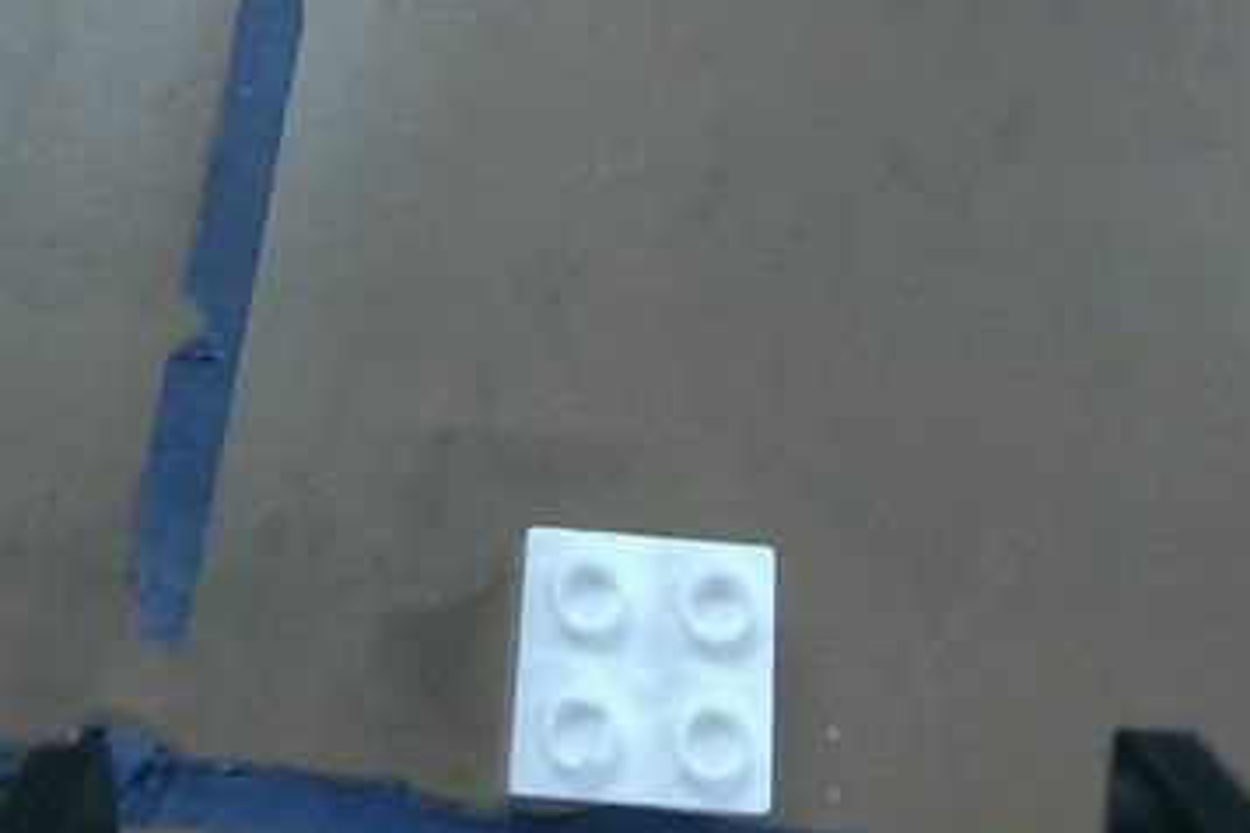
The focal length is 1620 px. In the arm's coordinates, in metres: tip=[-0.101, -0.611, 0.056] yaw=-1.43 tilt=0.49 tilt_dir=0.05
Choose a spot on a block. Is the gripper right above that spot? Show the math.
Block: pixel (642, 645)
Going straight down, the gripper lands at: (574, 802)
Error right in the image ≈ 0.010 m
Error up in the image ≈ 0.018 m
Image right, in the arm's axes = (cos(yaw), sin(yaw)) = (cos(-1.43), sin(-1.43)) = (0.140, -0.990)
Image up, in the arm's axes = (-sin(yaw), cos(yaw)) = (0.990, 0.140)
Move = error right × image right + error up × image up = 0.010 × (0.140, -0.990) + 0.018 × (0.990, 0.140) = (0.019, -0.007) m
Target = tip + move = (-0.101, -0.611) + (0.019, -0.007) = (-0.082, -0.618) m
Distance to move = √(0.019² + (-0.007)²) = 0.02025 m
Lined up (within 0.02 m)? 0.02025 ≥ 0.02, so no
